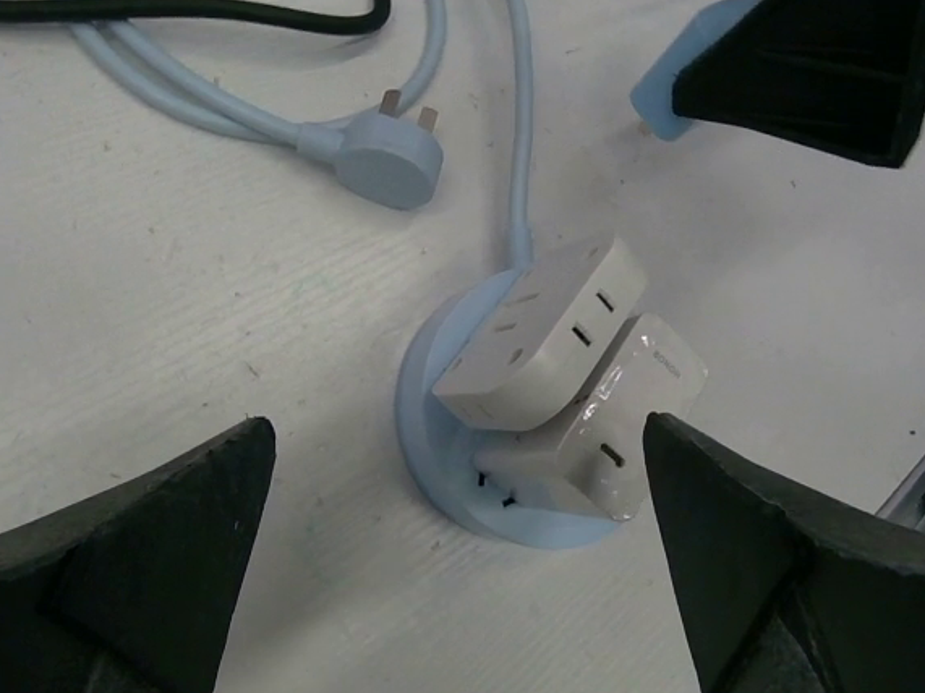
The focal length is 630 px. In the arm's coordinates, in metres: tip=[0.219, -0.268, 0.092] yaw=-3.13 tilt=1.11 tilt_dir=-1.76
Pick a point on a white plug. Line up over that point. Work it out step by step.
White plug: pixel (525, 363)
Spot straight below the gripper: (382, 439)
Gap right in the image ≈ 0.016 m
Gap up in the image ≈ 0.016 m
Image right, in the arm's axes = (cos(yaw), sin(yaw)) = (cos(-3.13), sin(-3.13)) = (-1.000, -0.012)
Image up, in the arm's axes = (-sin(yaw), cos(yaw)) = (0.012, -1.000)
Move = gap right * image right + gap up * image up = 0.016 * (-1.000, -0.012) + 0.016 * (0.012, -1.000) = (-0.016, -0.016) m
Target = tip + move = (0.219, -0.268) + (-0.016, -0.016) = (0.203, -0.284) m
Length of the move = sqrt((-0.016)^2 + (-0.016)^2) = 0.023 m
Lined up before the move (within 0.02 m)? 0.023 >= 0.02, so no
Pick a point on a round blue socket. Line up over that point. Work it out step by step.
Round blue socket: pixel (439, 446)
Spot straight below the gripper: (382, 439)
Gap right in the image ≈ 0.015 m
Gap up in the image ≈ -0.003 m
Image right, in the arm's axes = (cos(yaw), sin(yaw)) = (cos(-3.13), sin(-3.13)) = (-1.000, -0.012)
Image up, in the arm's axes = (-sin(yaw), cos(yaw)) = (0.012, -1.000)
Move = gap right * image right + gap up * image up = 0.015 * (-1.000, -0.012) + (-0.003) * (0.012, -1.000) = (-0.015, 0.003) m
Target = tip + move = (0.219, -0.268) + (-0.015, 0.003) = (0.204, -0.265) m
Length of the move = sqrt((-0.015)^2 + 0.003^2) = 0.015 m
Lined up before the move (within 0.02 m)? 0.015 < 0.02, so yes
